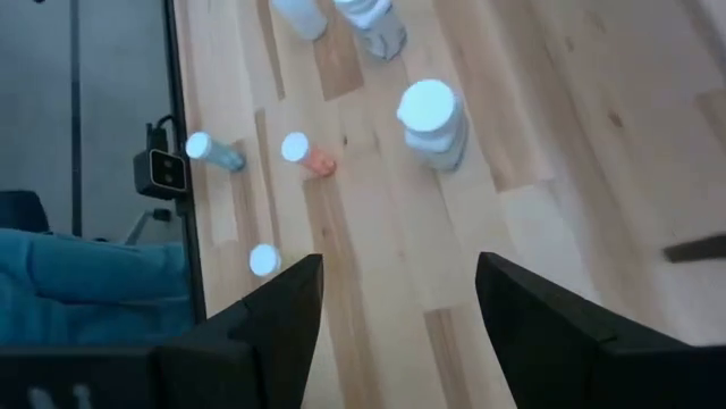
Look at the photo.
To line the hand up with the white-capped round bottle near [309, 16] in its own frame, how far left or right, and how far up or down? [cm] Left: 7.1 centimetres, up: 10.8 centimetres.
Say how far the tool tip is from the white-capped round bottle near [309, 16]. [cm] 35.1 centimetres.
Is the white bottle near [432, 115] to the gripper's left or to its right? Right.
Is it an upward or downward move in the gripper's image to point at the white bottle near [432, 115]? Up.
